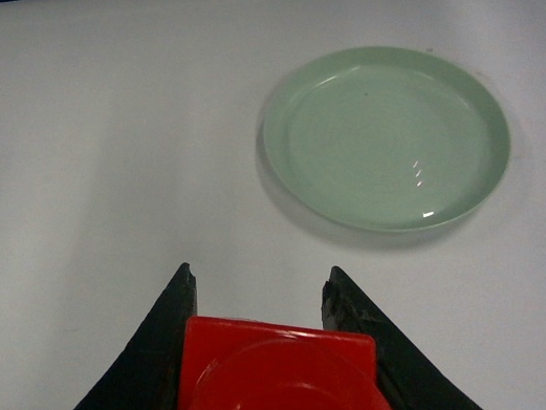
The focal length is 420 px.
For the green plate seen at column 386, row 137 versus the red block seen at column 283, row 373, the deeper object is the green plate.
